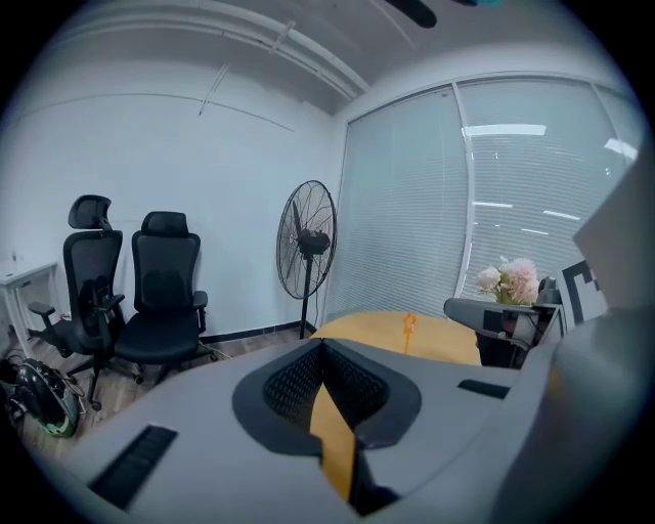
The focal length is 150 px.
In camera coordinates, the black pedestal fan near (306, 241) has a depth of 1007 millimeters.
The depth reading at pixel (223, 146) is 993 millimeters.
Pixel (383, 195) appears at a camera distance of 1144 millimeters.
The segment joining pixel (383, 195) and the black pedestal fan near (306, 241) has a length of 719 millimeters.
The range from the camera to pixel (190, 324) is 800 millimeters.
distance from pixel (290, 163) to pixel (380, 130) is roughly 925 millimeters
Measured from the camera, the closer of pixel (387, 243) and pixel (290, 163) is pixel (387, 243).
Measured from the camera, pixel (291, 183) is 1449 millimeters away.
